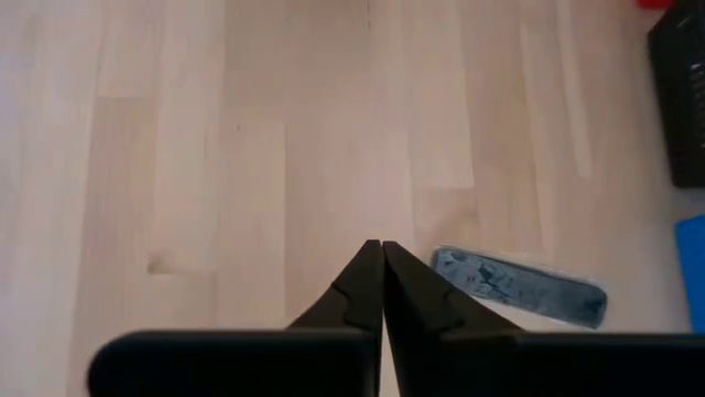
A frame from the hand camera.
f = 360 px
Query: How far is the grey-blue sachet at (518, 288) from the spot at pixel (555, 320) (m)? Round it.
Result: 0.03 meters.
Query: How far is the spot at pixel (44, 93) from the spot at pixel (449, 98) (m)? Round it.
Result: 0.30 meters.
Query: How far is the spot at pixel (227, 121) from the spot at pixel (162, 125) (m)? Round it.
Result: 0.05 meters.
Query: How far is the spot at pixel (199, 117) from the spot at pixel (403, 362) (m)? Round it.
Result: 0.24 meters.
Query: Please tell me whether the grey-blue sachet at (518, 288) or the spot at pixel (403, 362) is farther from the camera.
Result: The grey-blue sachet at (518, 288).
Query: what is distance of the spot at pixel (555, 320) to the camera
Answer in m. Round it.
Result: 0.25 meters.
Query: Tell me the distance between the camera and the spot at pixel (199, 117). Answer in m. Round it.
Result: 0.26 meters.
Query: How far does the camera sit from the spot at pixel (162, 125) (m)? Round it.
Result: 0.26 meters.
